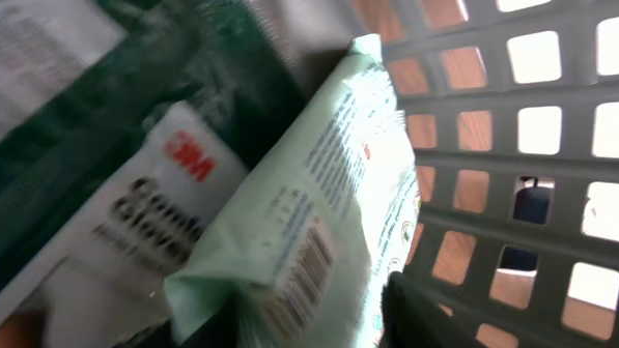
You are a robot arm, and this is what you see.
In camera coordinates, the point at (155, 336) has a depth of 0.060 m.
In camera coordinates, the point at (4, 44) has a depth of 0.069 m.
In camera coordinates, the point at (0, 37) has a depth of 0.069 m.
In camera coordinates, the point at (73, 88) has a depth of 0.078 m.
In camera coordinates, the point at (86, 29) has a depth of 0.079 m.
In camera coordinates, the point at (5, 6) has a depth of 0.069 m.
